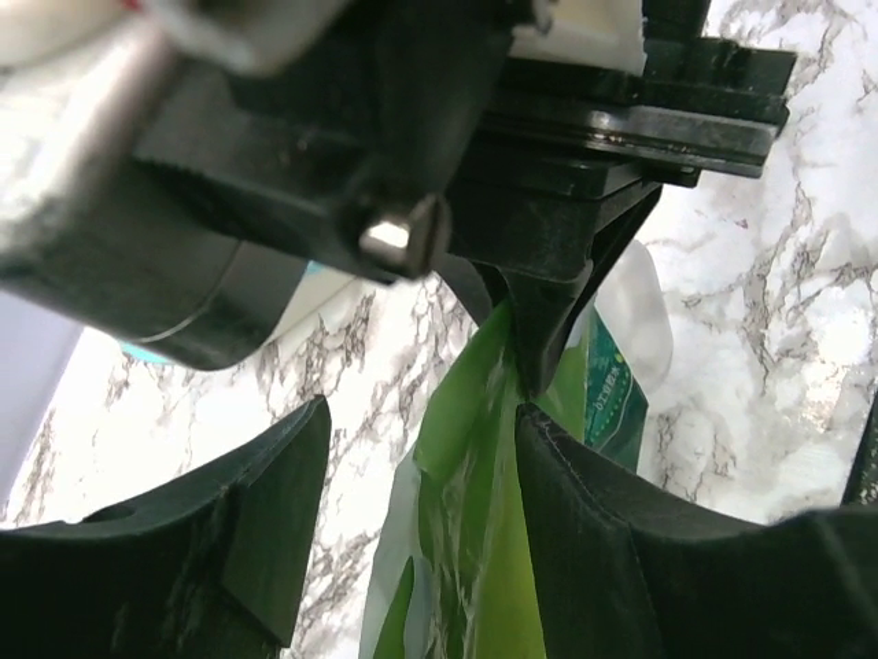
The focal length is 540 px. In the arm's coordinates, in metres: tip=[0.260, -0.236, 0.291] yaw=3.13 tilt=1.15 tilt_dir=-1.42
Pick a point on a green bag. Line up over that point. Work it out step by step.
Green bag: pixel (471, 577)
Where the gripper would land: (561, 448)
Error right in the picture ≈ 0.016 m, after correcting for the viewing angle (in raw pixels, the point is left of the landing spot)
Error up in the picture ≈ -0.043 m
Picture right, in the arm's axes = (cos(yaw), sin(yaw)) = (cos(3.13), sin(3.13)) = (-1.000, 0.012)
Picture up, in the arm's axes = (-sin(yaw), cos(yaw)) = (-0.012, -1.000)
Move = error right × picture right + error up × picture up = 0.016 × (-1.000, 0.012) + (-0.043) × (-0.012, -1.000) = (-0.015, 0.043) m
Target = tip + move = (0.260, -0.236) + (-0.015, 0.043) = (0.245, -0.193) m
Length of the move = √((-0.015)² + 0.043²) = 0.046 m
Lined up already (within 0.02 m)? 0.046 ≥ 0.02, so no
